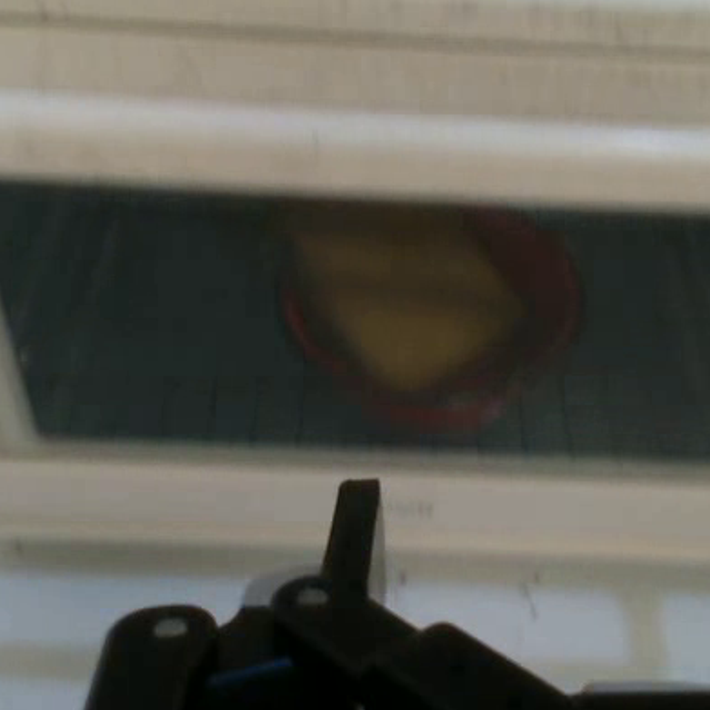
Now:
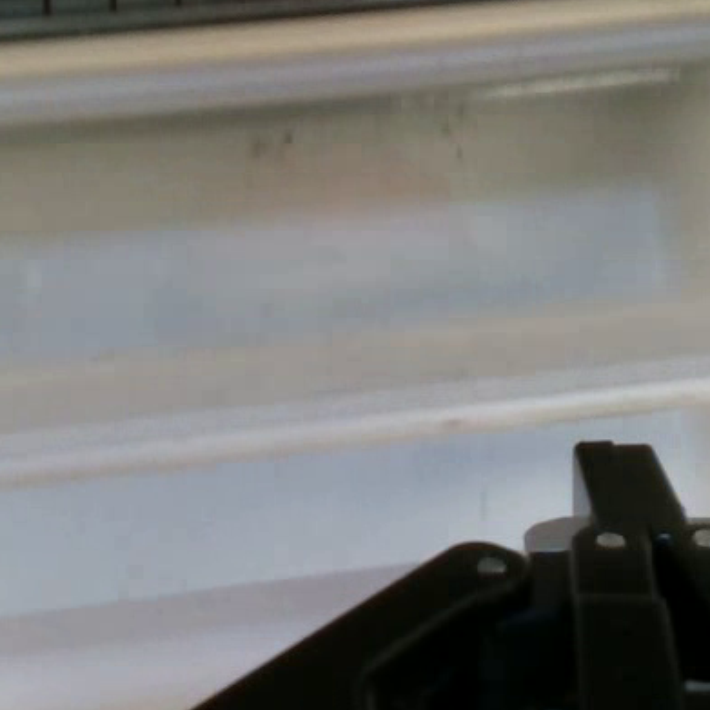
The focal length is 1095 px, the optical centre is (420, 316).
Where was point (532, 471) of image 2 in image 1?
out of view
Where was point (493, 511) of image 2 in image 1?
out of view
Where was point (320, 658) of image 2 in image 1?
on the gripper
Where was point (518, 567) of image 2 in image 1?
on the gripper
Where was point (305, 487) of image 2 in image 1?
out of view
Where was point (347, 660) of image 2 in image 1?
on the gripper
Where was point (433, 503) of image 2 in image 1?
out of view
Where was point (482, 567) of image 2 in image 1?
on the gripper
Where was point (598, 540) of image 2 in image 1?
on the gripper
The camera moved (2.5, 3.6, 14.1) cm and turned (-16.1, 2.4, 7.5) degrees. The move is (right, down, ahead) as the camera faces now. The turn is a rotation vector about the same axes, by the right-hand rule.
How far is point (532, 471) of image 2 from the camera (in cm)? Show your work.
In image 1: out of view, so can't triangulate
Estimated depth ≈ 37.4 cm
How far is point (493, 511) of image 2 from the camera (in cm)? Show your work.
In image 1: out of view, so can't triangulate
Estimated depth ≈ 36.9 cm
